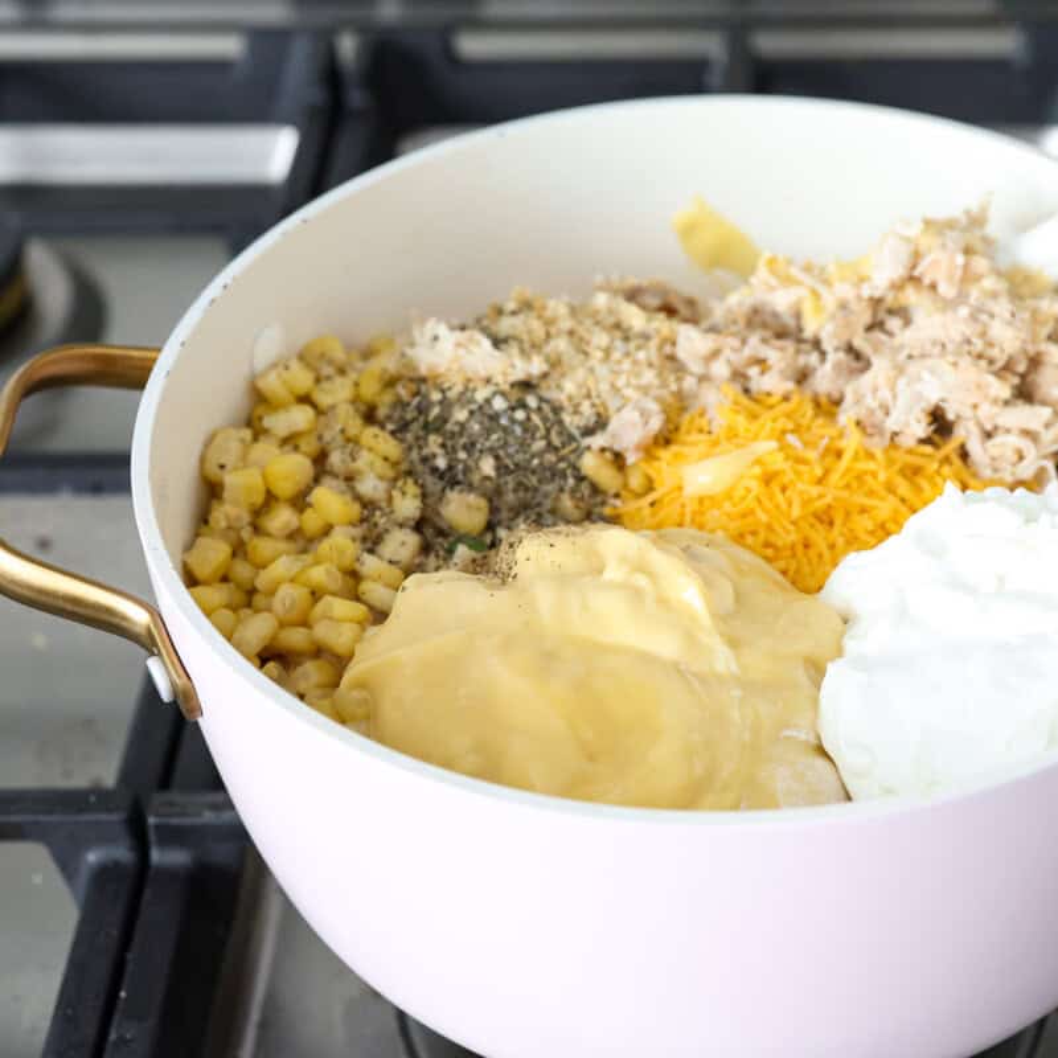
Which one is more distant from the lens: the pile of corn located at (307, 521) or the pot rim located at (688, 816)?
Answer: The pile of corn.
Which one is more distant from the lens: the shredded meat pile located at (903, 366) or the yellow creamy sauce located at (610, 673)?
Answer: The shredded meat pile.
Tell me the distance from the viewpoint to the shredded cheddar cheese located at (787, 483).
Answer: 57.1 centimeters.
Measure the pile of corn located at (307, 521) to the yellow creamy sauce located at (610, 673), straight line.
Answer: 10.5 centimeters.
